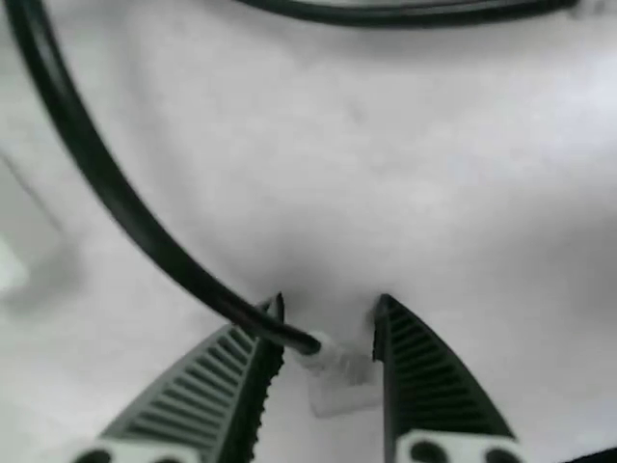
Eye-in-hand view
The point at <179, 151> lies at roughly 10.3 centimeters from the camera.
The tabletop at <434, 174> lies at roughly 10.4 centimeters from the camera.
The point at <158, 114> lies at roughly 9.8 centimeters from the camera.
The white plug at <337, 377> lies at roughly 13.8 centimeters from the camera.
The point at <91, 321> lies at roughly 13.2 centimeters from the camera.
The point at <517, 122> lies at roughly 9.7 centimeters from the camera.
